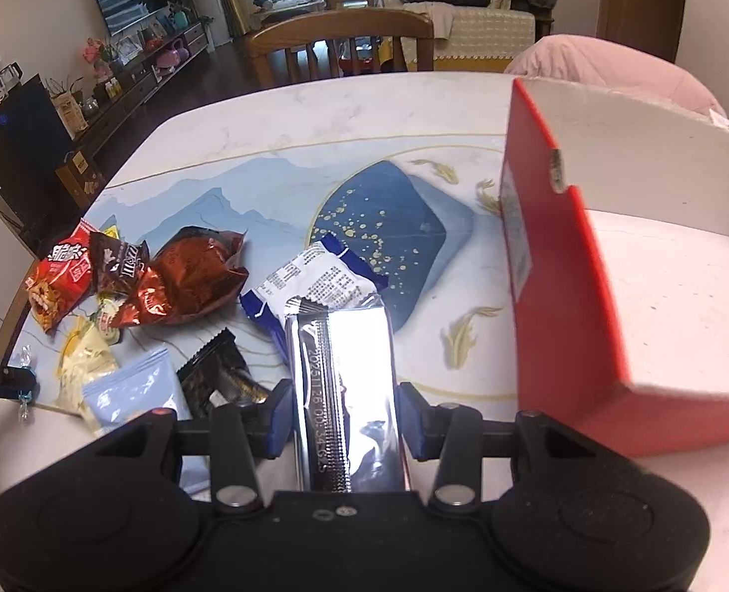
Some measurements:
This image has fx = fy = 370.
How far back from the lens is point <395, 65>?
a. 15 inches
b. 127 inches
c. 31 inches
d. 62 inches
d

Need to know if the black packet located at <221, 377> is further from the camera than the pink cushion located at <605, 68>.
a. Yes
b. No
b

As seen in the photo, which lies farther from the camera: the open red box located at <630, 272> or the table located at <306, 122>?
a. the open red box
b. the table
b

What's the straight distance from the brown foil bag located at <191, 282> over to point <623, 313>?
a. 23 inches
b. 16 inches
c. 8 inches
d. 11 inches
d

